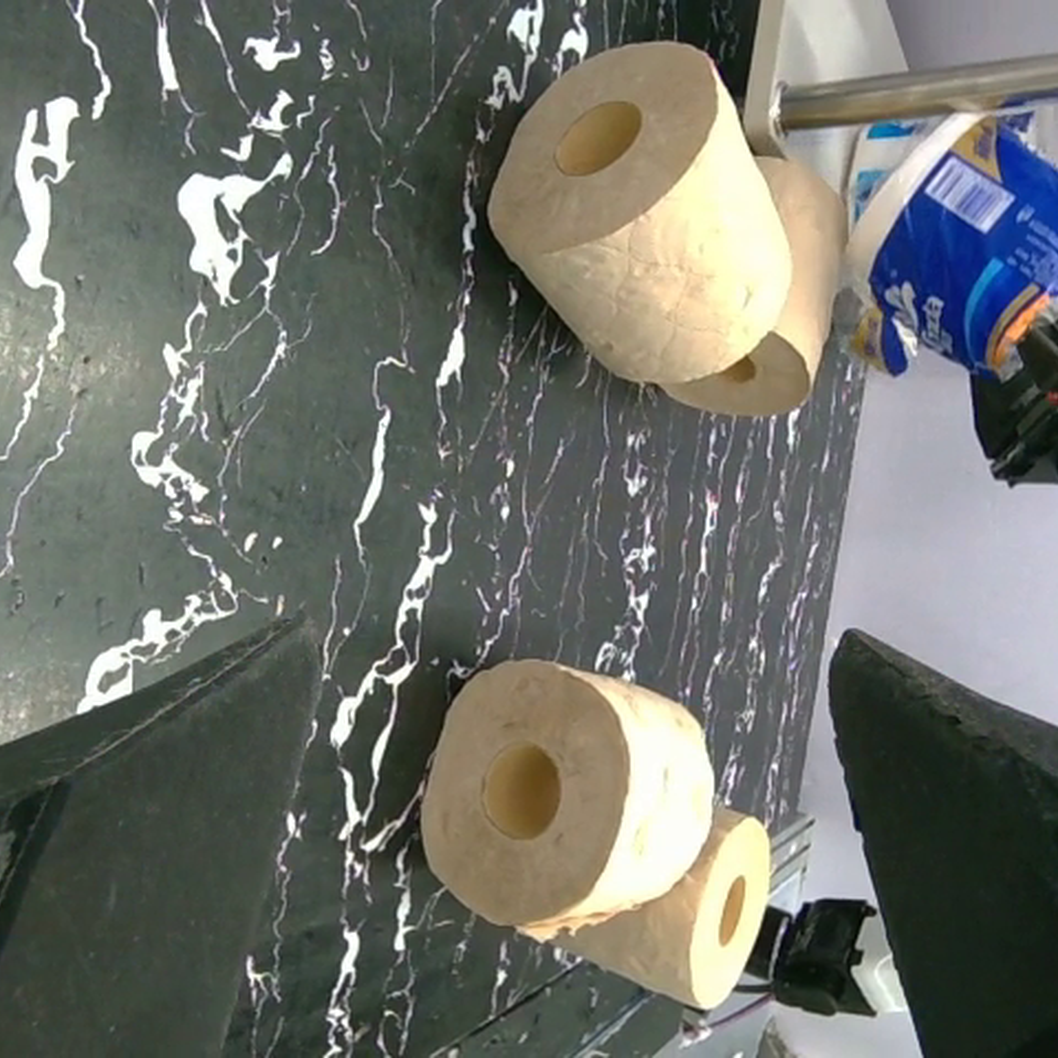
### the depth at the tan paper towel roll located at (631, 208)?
341mm.

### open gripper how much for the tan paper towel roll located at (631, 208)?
109mm.

